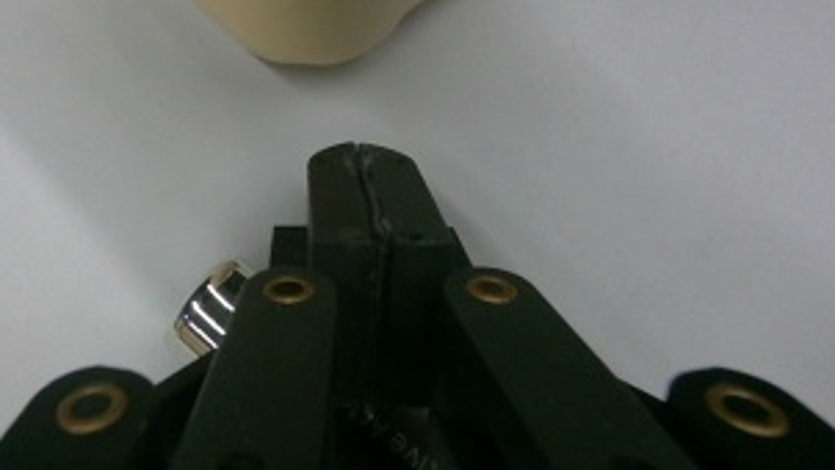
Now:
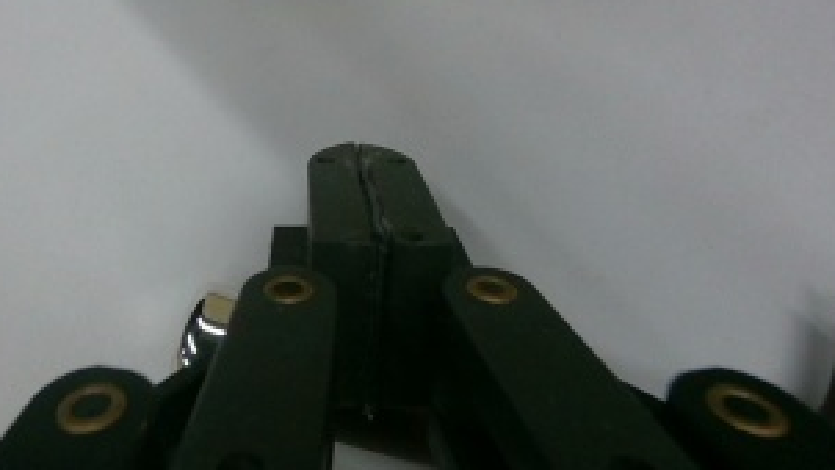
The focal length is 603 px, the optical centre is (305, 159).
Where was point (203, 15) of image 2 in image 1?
[104, 154]
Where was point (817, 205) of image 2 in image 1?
[765, 344]
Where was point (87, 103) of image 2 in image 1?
out of view
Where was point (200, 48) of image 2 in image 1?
[100, 193]
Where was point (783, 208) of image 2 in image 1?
[730, 349]
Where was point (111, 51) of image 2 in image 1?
[3, 200]
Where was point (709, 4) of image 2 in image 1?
[644, 118]
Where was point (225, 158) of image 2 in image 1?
[125, 322]
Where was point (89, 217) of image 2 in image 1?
out of view
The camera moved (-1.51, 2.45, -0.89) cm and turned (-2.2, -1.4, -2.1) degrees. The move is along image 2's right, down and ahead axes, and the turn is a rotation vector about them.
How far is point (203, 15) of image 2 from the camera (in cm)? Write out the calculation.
Match in image 1: (104, 154)
Lens distortion: small
Without the rotation = (104, 154) rotated by (2.2, 1.4, 2.1) degrees = (121, 124)
Shift in y = 124 - 15 = 109 px
Pixels from centre = 124 - 159 = -35 px
Depth = (focal length * move down - pixels from centre * move ahead) / shift = (603 * 2.45 - (-35) * (-0.89)) / 109 = (1477.35 - 31.15) / 109 = 1446.2 / 109 = 13.3 cm
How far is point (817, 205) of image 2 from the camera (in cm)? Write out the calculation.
Match in image 1: (765, 344)
Lens distortion: small
Without the rotation = (765, 344) rotated by (2.2, 1.4, 2.1) degrees = (776, 339)
Shift in y = 339 - 205 = 134 px
Pixels from centre = 339 - 159 = 180 px
Depth = (focal length * move down - pixels from centre * move ahead) / shift = (603 * 2.45 - 180 * (-0.89)) / 134 = (1477.35 - (-160.2)) / 134 = 1637.55 / 134 = 12.2 cm
